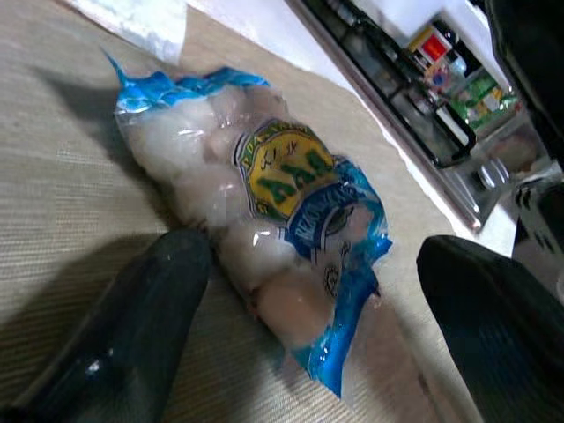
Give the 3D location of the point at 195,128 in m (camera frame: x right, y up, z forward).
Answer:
(-0.033, 0.029, 0.126)

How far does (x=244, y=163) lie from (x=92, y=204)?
0.048 metres

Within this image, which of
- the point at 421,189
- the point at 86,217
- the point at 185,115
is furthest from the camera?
the point at 421,189

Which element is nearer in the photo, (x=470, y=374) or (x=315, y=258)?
(x=470, y=374)

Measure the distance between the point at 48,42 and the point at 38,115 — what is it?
3.6 cm

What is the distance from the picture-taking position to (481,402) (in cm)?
7.2

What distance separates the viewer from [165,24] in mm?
176

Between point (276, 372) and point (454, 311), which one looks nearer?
point (454, 311)

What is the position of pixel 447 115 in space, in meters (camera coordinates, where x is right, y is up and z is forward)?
(0.237, 0.141, 0.528)

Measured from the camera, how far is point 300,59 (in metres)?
0.309

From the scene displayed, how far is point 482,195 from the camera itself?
398mm

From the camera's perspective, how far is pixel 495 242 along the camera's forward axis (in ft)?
1.257

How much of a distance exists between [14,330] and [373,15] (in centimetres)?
51.4

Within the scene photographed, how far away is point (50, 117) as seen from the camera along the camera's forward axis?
0.347 feet

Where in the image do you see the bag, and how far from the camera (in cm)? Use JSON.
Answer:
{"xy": [263, 202], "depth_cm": 11.6}

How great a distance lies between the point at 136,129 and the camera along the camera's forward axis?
11.0 cm

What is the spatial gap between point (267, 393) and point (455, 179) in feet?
1.110

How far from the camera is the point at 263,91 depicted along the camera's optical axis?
150 millimetres
